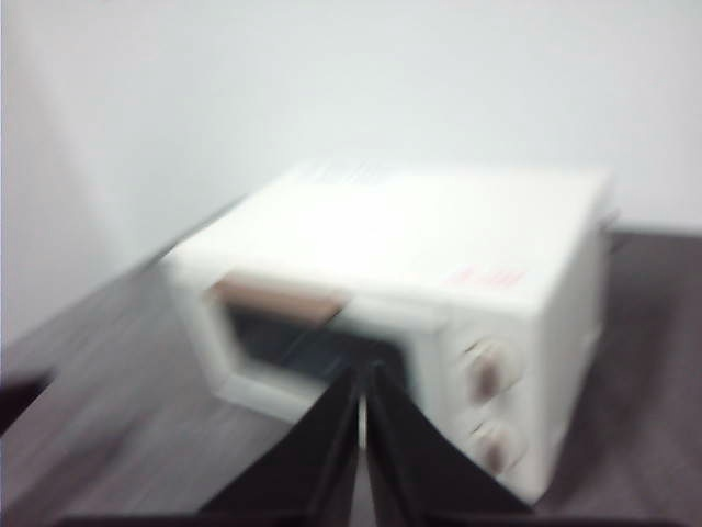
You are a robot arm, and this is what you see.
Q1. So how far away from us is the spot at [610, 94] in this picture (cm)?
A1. approximately 64.7 centimetres

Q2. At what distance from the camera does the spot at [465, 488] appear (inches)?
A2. approximately 2.8 inches

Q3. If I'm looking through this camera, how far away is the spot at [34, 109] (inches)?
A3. approximately 46.6 inches

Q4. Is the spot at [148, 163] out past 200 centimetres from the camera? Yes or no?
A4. no

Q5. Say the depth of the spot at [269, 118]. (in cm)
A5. approximately 91.6 centimetres

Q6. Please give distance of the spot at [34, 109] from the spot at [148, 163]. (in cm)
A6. approximately 32.6 centimetres

